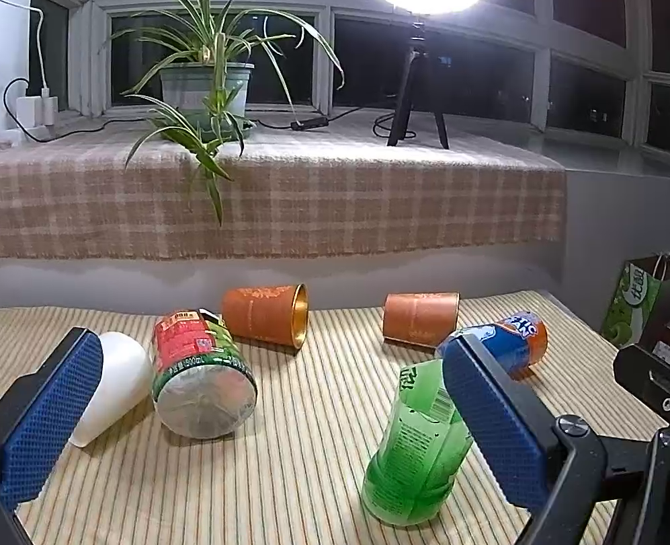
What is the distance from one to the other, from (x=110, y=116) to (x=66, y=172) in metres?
0.760

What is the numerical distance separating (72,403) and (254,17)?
1.272 metres

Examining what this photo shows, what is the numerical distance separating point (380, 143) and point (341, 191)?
143mm

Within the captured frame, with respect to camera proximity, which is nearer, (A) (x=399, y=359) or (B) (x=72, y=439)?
(B) (x=72, y=439)

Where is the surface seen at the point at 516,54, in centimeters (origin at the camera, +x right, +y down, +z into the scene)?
(74.1, -79.9, 133.8)

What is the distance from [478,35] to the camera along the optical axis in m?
1.254

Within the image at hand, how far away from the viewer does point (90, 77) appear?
93.5cm

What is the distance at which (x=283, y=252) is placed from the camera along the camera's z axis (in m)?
0.539

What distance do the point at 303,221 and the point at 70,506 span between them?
417mm

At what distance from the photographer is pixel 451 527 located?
26.6 cm

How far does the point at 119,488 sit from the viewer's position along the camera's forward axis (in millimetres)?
259

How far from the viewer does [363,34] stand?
1.173 meters

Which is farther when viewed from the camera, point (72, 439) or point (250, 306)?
point (250, 306)

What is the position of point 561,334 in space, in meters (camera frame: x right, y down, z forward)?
(0.320, 0.095, 0.517)

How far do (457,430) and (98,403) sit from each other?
0.259 metres

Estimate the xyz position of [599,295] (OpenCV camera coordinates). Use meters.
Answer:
(0.601, 0.070, 0.800)

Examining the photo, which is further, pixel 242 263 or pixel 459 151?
pixel 459 151

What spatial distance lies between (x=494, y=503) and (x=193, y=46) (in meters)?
0.664

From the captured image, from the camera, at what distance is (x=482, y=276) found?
0.651 metres

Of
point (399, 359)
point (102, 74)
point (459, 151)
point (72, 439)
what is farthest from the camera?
point (102, 74)

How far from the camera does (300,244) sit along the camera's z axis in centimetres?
54.0

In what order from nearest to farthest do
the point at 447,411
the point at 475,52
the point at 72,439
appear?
the point at 447,411
the point at 72,439
the point at 475,52

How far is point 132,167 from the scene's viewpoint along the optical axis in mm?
440
